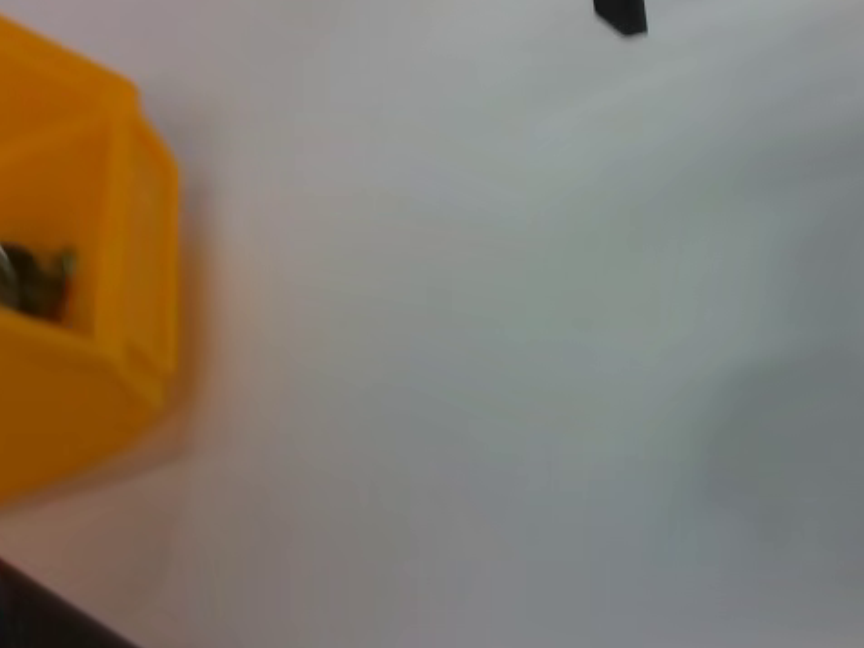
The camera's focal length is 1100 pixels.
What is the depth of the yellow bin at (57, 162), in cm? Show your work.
Physical size ~ 15.6 cm
Edge pixels: (61, 49), (61, 478)
Size in the image = 478 - 49 = 429 px
Distance = focal length * physical size / size in the image = 1100 * 15.6 / 429 = 40.0 cm
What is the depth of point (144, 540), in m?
0.354
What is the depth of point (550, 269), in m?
0.370
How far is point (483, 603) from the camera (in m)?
0.307
